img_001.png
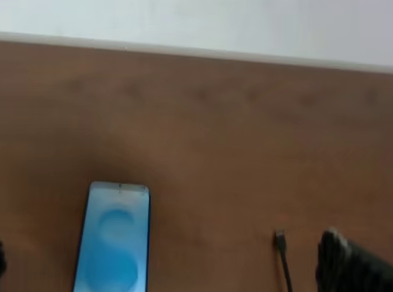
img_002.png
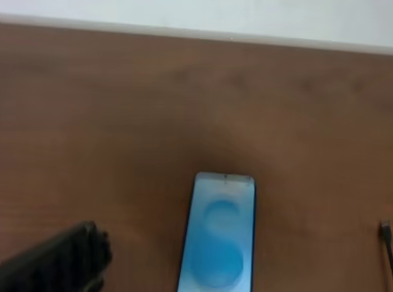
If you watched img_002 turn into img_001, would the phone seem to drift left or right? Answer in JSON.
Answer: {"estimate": "left"}
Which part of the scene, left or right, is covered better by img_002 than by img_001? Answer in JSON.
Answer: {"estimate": "left"}
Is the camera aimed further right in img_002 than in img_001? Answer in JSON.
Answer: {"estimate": "no"}
